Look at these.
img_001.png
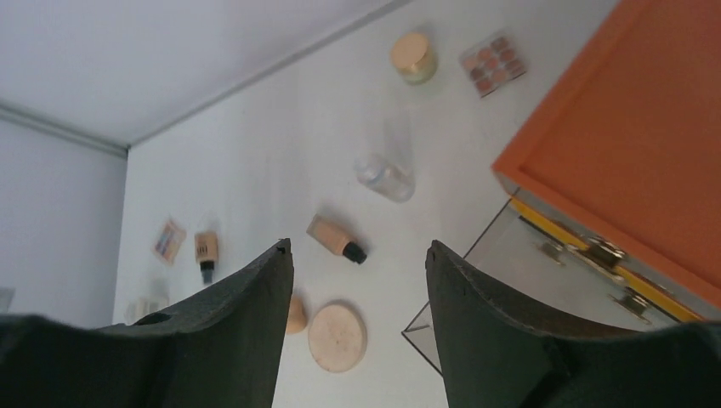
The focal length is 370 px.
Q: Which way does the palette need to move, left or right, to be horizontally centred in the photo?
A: Left
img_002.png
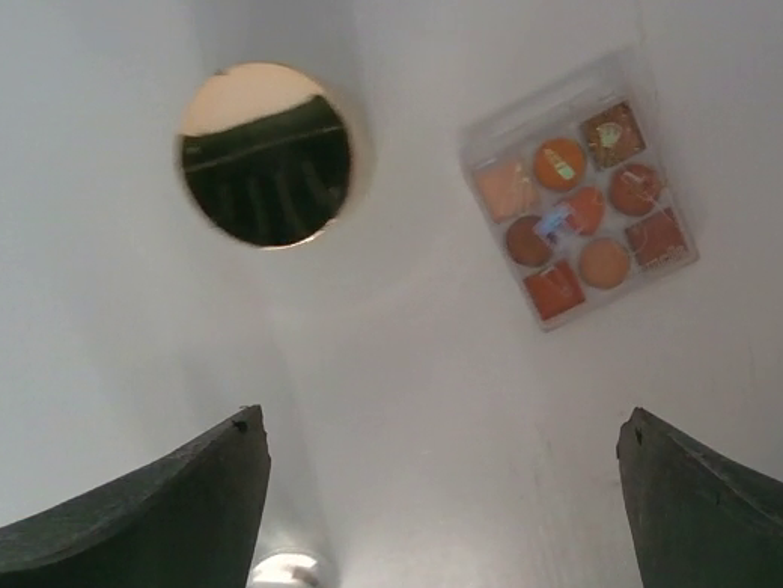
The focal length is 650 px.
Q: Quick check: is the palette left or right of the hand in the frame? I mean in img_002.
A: Right
